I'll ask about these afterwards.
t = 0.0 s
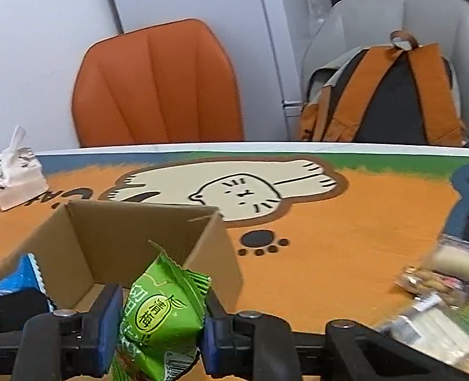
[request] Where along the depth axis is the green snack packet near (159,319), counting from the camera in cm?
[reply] 12.3 cm
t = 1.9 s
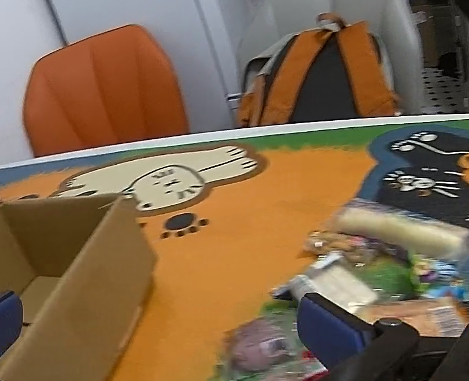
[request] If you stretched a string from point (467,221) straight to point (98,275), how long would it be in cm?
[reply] 33.1 cm
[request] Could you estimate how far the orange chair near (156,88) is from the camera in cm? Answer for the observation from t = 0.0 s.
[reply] 121.9 cm
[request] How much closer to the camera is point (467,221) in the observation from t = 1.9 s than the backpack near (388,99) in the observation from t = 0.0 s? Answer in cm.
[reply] 45.0 cm
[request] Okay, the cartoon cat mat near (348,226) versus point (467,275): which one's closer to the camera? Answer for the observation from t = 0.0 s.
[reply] point (467,275)
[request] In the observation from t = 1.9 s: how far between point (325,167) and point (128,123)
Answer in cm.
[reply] 86.1 cm
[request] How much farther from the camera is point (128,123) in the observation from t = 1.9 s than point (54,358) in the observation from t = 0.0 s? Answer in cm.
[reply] 117.5 cm
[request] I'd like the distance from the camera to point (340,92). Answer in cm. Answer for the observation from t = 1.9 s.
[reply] 83.3 cm
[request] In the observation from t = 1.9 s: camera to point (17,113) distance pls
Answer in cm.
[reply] 114.3 cm
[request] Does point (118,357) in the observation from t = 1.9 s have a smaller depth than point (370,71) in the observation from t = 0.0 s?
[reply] yes
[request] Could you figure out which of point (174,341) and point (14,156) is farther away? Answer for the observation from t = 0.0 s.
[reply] point (14,156)
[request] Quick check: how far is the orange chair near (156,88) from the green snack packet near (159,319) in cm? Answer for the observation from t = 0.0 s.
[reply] 116.4 cm
